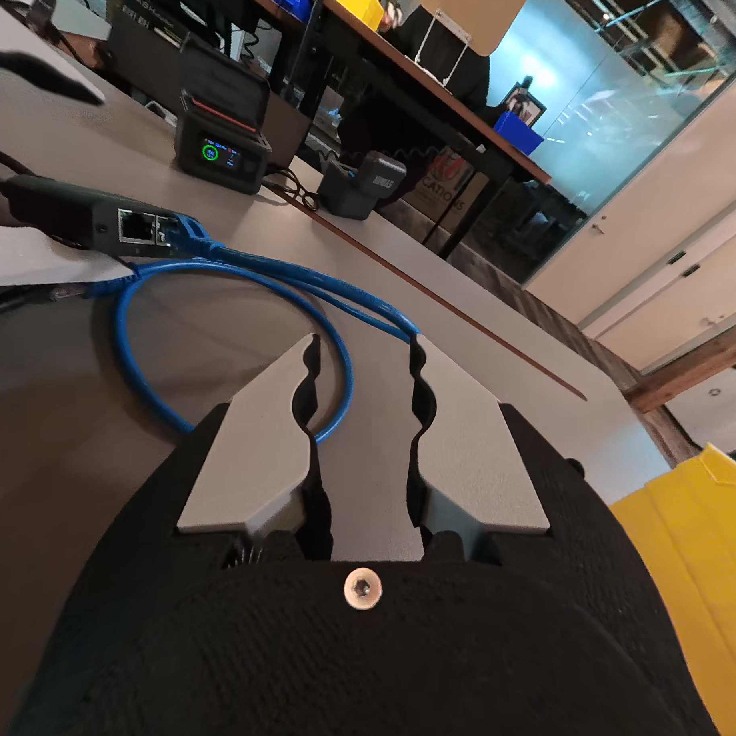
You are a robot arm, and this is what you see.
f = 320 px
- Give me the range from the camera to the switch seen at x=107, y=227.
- About 0.127 m.
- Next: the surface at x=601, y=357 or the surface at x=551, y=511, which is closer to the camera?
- The surface at x=551, y=511.
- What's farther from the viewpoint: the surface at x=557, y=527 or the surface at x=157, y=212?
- The surface at x=157, y=212.
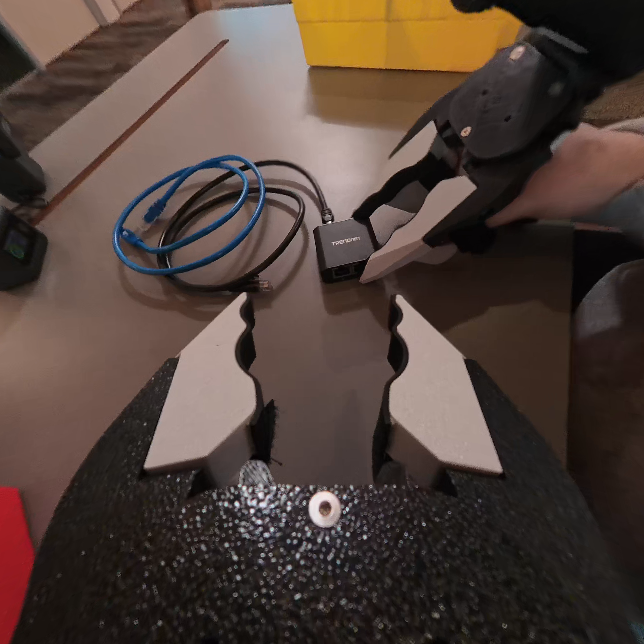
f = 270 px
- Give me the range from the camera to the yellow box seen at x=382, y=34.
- About 0.353 m.
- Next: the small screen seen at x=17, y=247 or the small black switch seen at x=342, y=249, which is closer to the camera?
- The small black switch.
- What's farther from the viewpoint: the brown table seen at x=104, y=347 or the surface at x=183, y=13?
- The surface at x=183, y=13.
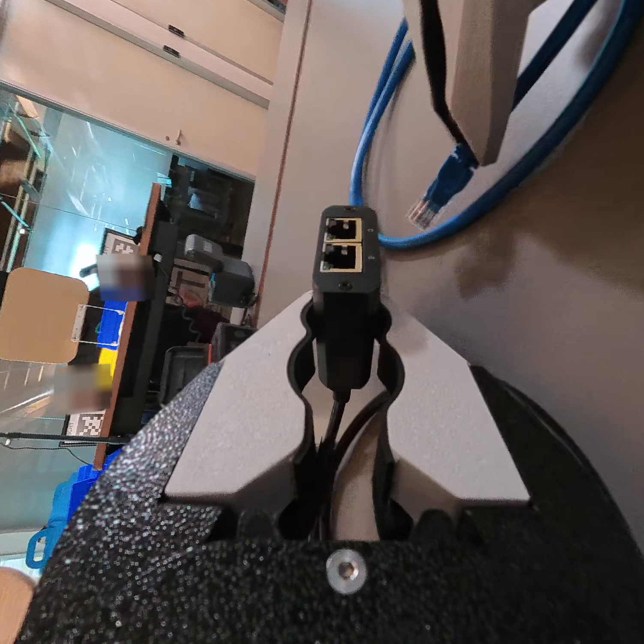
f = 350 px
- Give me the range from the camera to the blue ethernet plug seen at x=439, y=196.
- About 0.132 m.
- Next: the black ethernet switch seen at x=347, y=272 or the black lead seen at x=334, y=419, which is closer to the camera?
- The black ethernet switch.
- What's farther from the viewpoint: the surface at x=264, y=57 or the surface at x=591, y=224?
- The surface at x=264, y=57.
